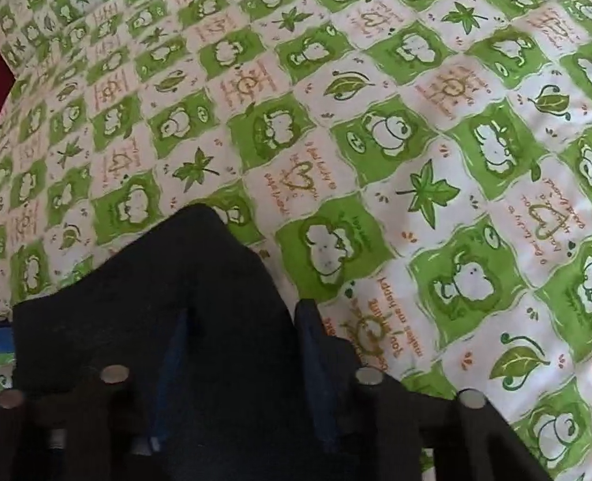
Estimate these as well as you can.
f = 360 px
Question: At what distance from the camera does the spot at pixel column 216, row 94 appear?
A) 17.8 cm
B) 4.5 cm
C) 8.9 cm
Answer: A) 17.8 cm

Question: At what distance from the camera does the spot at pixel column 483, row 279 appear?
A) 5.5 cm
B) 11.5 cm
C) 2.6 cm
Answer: B) 11.5 cm

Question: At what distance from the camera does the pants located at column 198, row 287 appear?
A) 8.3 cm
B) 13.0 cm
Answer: B) 13.0 cm

